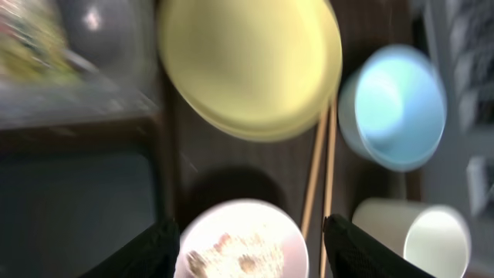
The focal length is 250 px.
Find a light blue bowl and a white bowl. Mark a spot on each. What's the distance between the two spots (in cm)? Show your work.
Light blue bowl: at (391, 104), depth: about 30.3 cm
White bowl: at (234, 215), depth: about 24.9 cm
Gap in the image plane: about 22.2 cm
Depth gap = 30.3 - 24.9 = 5.4 cm
Straight-line distance = sqrt(gap in the image plane^2 + depth gap^2) = sqrt(22.2^2 + 5.4^2) = 22.8 cm
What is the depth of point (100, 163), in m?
0.221
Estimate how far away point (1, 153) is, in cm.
19.9
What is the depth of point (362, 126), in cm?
29.3
